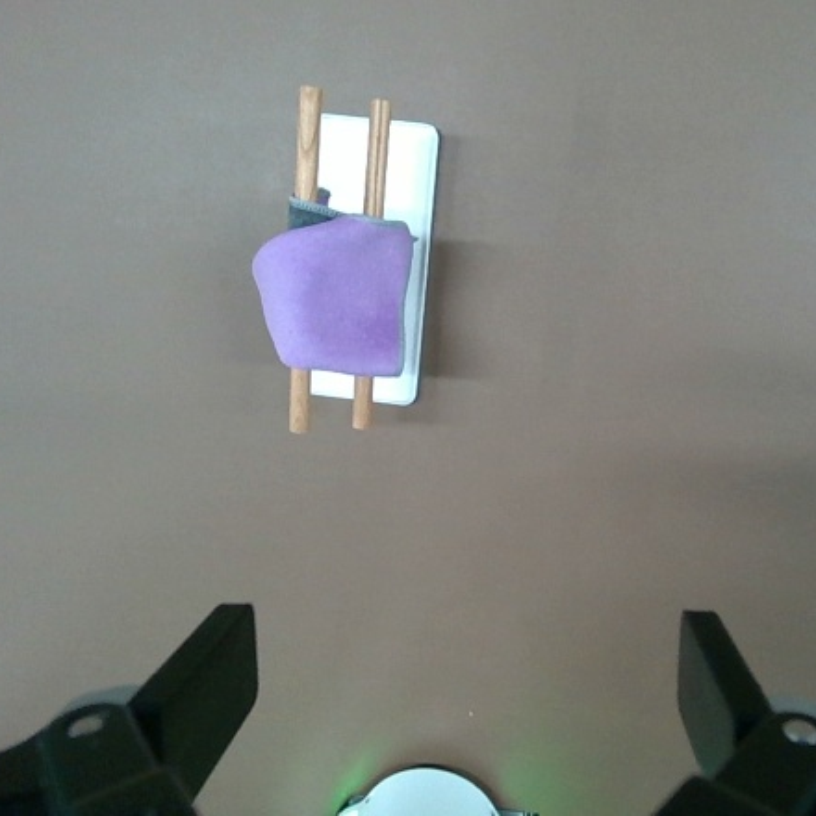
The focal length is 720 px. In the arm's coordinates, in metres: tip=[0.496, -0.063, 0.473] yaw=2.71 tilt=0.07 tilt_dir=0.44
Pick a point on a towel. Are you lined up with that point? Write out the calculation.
Towel: at (334, 297)
Spot straight below the gripper: (530, 370)
Gap right in the image ≈ -0.132 m
Gap up in the image ≈ 0.071 m
Image right, in the arm's axes = (cos(yaw), sin(yaw)) = (cos(2.71), sin(2.71)) = (-0.908, 0.418)
Image up, in the arm's axes = (-sin(yaw), cos(yaw)) = (-0.418, -0.908)
Move = gap right · image right + gap up · image up = -0.132 · (-0.908, 0.418) + 0.071 · (-0.418, -0.908) = (0.090, -0.120) m
Goal = tip + move = (0.496, -0.063) + (0.090, -0.120) = (0.586, -0.183) m
Length of the move = √(0.090² + (-0.120)²) = 0.150 m
Lined up (within 0.02 m)? 0.150 ≥ 0.02, so no
